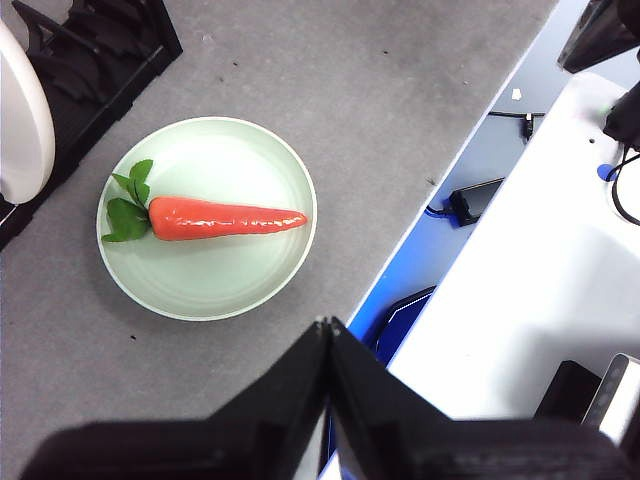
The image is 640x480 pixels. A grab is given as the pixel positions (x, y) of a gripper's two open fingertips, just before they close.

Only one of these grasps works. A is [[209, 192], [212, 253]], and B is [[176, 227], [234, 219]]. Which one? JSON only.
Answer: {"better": "A", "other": "too_narrow"}

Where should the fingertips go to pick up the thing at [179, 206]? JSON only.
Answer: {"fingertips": [[186, 188], [227, 254]]}

